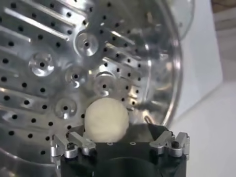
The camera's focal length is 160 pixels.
From where this photo was taken, how far away is point (32, 19)? Use a full sentence.
In this image, the depth of point (32, 19) is roughly 0.204 metres.

From where this photo was taken, how far away is the tray located at (27, 82)? Use a full sentence.
In this image, the depth of the tray located at (27, 82) is roughly 0.211 metres.

From where this photo was taken, how far away is point (174, 131)? Use a full sentence.
In this image, the depth of point (174, 131) is roughly 0.545 metres.

From where this photo was taken, how far away is point (222, 34)? Use a full sentence.
In this image, the depth of point (222, 34) is roughly 1.135 metres.

From where this photo was taken, how far away is point (44, 48)? Use a full sentence.
In this image, the depth of point (44, 48) is roughly 0.215 metres.

From where this photo was taken, how far away is point (157, 62)? Use a full sentence.
In this image, the depth of point (157, 62) is roughly 0.285 metres.

